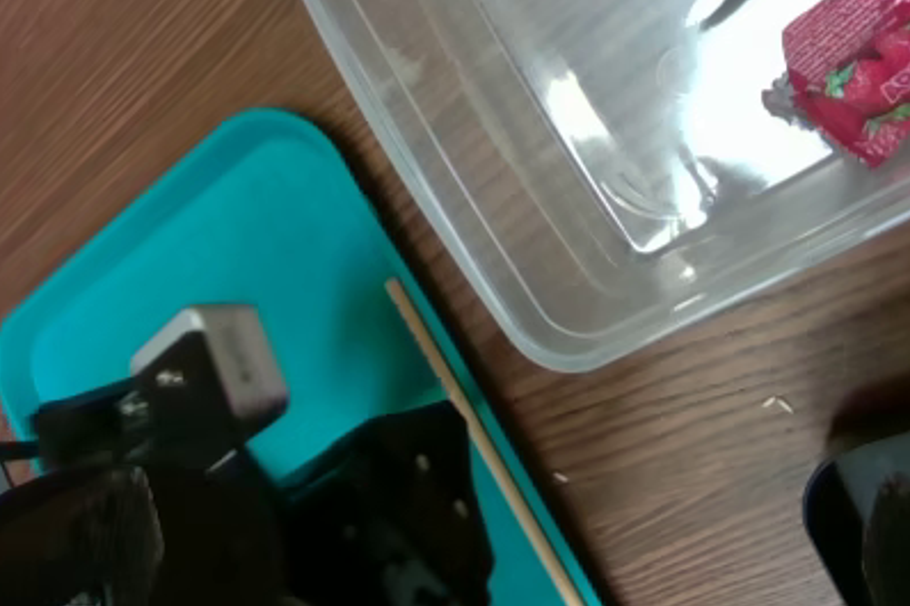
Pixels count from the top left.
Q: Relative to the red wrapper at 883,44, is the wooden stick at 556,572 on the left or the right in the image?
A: left
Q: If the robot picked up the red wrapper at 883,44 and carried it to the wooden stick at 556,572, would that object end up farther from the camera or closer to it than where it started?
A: farther
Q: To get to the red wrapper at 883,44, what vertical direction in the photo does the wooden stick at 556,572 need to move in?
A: up
